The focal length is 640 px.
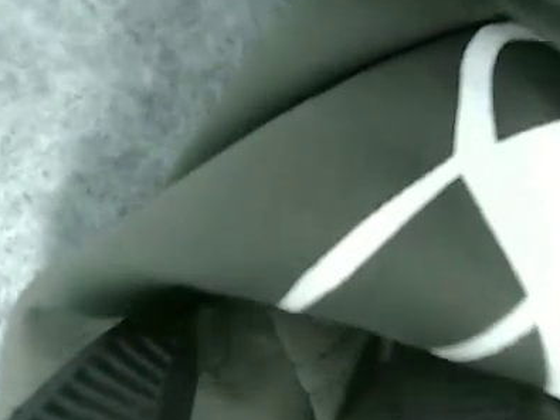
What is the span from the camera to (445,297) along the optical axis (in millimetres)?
86

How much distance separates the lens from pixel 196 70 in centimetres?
11.4

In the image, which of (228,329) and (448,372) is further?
(228,329)

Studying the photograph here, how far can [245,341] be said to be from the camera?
0.398ft

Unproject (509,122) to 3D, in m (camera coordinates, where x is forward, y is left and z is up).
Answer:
(0.088, -0.032, 0.012)

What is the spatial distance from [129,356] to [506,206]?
0.202ft

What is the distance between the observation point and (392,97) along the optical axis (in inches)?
3.51

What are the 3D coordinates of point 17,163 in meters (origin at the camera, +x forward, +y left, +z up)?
(0.119, 0.049, 0.009)

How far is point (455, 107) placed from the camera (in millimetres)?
89

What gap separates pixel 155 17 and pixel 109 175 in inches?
1.22

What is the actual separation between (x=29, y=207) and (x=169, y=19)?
0.150 feet

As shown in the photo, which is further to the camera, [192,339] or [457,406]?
[192,339]

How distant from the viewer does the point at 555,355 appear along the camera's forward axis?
0.09 m

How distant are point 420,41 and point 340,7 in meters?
0.01

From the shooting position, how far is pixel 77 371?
3.86 inches

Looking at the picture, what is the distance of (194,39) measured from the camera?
0.369 feet

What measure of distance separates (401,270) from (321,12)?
40 mm

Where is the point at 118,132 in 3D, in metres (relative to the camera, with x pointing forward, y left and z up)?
(0.118, 0.030, 0.014)

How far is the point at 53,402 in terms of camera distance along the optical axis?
0.09m
